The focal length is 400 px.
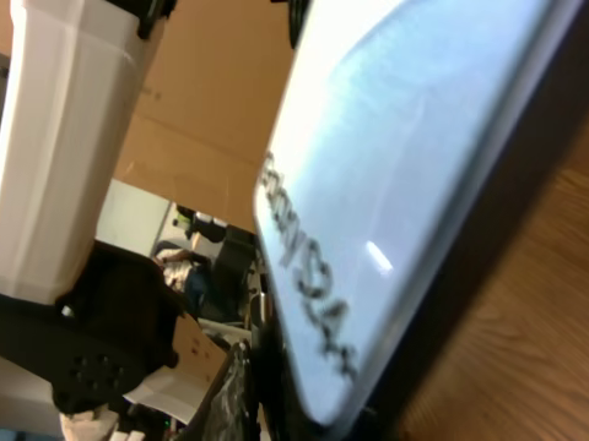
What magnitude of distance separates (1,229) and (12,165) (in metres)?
0.04

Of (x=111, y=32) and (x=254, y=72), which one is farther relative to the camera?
(x=254, y=72)

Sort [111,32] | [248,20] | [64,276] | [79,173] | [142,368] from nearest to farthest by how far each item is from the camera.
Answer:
[111,32] < [79,173] < [64,276] < [142,368] < [248,20]

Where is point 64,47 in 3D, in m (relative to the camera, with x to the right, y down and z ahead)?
(-0.102, -0.077, 0.171)

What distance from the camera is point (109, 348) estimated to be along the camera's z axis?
245 mm

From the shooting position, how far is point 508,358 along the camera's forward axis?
0.40 metres

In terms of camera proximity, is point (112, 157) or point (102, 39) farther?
point (112, 157)

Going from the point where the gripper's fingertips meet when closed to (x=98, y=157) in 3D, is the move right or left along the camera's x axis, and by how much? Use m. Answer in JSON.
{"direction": "left", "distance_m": 0.098}

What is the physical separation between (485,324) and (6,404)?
4872 millimetres

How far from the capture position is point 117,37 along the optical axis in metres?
0.17

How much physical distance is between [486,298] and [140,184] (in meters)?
0.74

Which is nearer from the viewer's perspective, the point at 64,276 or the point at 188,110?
the point at 64,276

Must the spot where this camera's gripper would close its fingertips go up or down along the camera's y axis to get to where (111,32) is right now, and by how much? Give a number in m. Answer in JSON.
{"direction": "up", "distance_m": 0.118}

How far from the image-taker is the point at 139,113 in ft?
2.81

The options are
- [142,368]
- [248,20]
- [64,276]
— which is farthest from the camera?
[248,20]

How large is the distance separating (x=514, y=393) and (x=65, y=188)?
16.47 inches

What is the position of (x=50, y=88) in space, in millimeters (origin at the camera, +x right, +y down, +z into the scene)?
(-113, -61, 179)

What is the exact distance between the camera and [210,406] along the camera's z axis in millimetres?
63

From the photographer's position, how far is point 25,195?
0.20 meters

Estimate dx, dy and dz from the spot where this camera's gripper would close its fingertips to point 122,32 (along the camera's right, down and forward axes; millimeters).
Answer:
(-73, -118, 78)

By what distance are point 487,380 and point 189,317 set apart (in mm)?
312

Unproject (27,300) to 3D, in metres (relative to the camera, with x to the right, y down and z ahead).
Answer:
(-0.161, 0.049, 0.232)

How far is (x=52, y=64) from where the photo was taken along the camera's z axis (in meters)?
0.17

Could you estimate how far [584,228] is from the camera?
0.38 metres

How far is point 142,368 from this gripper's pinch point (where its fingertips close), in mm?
197

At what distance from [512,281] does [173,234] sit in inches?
159.05

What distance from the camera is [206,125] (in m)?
0.88
